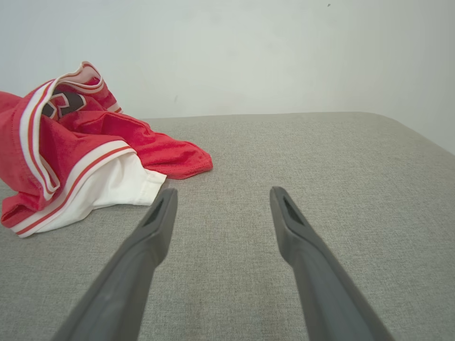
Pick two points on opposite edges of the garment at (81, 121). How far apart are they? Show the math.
Actual size ≈ 14.1 cm
Opposite edges: (68, 74), (104, 206)
Size in pixels = √((104 − 68)² + (206 − 74)²) = 137 px
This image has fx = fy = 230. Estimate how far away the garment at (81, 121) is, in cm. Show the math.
Depth = focal length × actual size / size in pixels = 230 × 14.1 / 137 = 23.7 cm
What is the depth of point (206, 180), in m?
0.272
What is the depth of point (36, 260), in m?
0.201
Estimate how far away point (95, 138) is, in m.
0.233
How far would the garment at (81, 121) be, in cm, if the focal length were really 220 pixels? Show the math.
Depth = focal length × actual size / size in pixels = 220 × 14.1 / 137 = 22.6 cm
